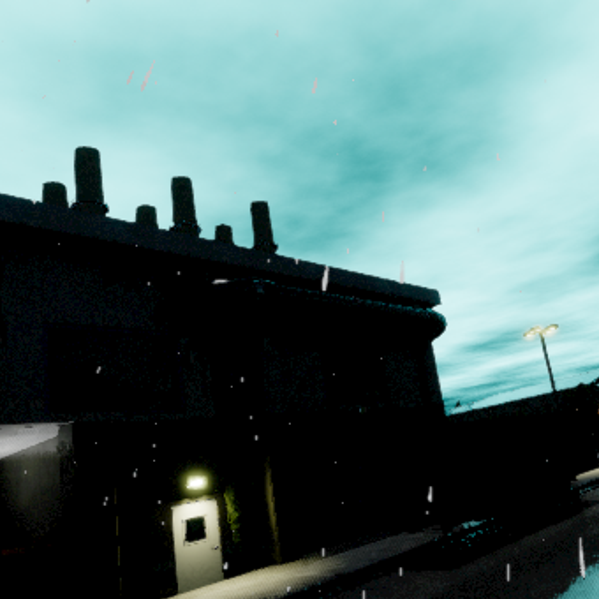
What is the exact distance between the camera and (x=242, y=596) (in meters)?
13.9

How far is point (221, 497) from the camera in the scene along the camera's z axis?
17.9 m

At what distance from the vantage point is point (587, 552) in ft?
39.3

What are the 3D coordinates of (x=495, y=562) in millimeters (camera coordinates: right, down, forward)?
(4891, 6572, 12912)

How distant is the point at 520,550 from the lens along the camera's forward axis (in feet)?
45.1

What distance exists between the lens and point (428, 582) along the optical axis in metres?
12.4

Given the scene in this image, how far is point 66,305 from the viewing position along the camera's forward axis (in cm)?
1699

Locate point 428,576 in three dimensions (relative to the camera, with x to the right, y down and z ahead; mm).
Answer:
(3193, 6794, 12917)

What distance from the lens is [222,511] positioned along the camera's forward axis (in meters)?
17.8

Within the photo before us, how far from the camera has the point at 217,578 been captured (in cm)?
1703

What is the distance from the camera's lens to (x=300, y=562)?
17.6 m

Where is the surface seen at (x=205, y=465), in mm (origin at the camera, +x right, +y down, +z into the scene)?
(-2745, 5297, 17970)
